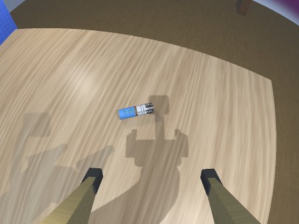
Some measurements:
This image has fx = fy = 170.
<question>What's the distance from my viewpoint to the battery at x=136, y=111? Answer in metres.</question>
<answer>0.332 metres.</answer>
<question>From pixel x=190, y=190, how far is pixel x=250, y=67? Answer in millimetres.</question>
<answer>2010 millimetres.</answer>
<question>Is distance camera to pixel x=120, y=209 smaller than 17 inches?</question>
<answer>Yes.</answer>
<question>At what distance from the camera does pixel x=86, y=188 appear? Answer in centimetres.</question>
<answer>7.6 centimetres.</answer>
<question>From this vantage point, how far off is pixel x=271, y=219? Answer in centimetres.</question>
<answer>95.8 centimetres.</answer>
